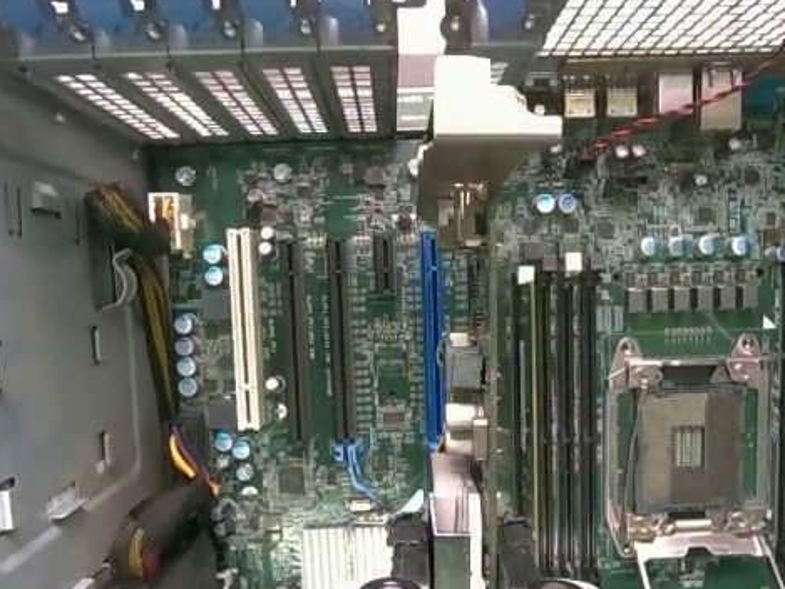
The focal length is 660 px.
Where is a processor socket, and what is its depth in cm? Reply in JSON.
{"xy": [692, 442], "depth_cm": 30.3}
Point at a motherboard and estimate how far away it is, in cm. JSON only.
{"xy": [375, 273], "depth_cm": 28.4}
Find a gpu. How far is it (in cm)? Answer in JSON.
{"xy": [457, 559], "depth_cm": 13.2}
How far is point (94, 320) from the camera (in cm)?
23.5
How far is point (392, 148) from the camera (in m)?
0.29
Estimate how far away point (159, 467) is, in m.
0.29
